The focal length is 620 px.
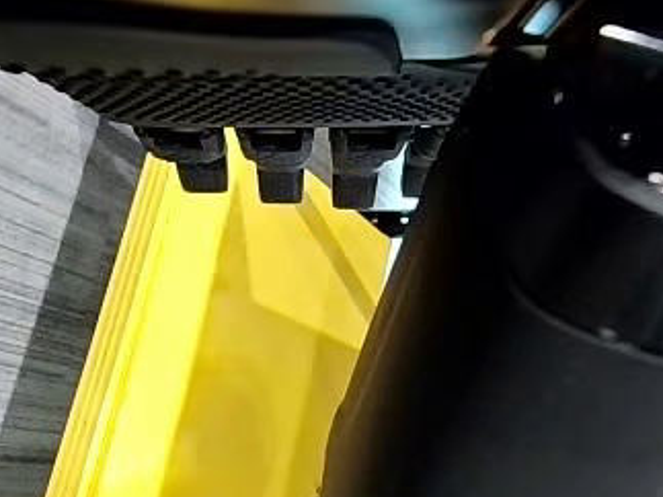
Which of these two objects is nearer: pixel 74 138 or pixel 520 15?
pixel 520 15

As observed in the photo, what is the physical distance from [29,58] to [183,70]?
17mm

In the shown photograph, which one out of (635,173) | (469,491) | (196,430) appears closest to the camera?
(635,173)

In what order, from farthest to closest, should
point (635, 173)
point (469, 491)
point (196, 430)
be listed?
point (196, 430), point (469, 491), point (635, 173)

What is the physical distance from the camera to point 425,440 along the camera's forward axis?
75mm

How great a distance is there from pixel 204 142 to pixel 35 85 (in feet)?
2.177

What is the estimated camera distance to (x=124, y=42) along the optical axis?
66 mm

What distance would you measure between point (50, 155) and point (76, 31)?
74.0 cm

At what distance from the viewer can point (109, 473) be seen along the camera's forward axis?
0.589m

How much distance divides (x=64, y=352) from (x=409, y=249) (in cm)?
77.8

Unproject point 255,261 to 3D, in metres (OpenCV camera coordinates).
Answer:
(-0.092, 0.016, 0.737)

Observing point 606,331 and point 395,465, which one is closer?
point 606,331

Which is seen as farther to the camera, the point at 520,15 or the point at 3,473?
the point at 3,473

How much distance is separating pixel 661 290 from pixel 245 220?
0.680 meters

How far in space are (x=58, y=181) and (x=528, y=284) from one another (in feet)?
2.539

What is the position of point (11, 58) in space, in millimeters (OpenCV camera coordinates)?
(-37, -22, 71)

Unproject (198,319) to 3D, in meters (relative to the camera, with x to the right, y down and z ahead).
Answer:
(-0.146, 0.077, 0.670)

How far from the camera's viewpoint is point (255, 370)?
2.445 ft

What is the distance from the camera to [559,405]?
6.4 centimetres

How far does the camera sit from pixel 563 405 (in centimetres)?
6.4

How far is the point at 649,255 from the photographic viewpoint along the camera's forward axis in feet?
0.171

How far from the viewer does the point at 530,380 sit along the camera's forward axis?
6.3 cm

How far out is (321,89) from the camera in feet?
0.282
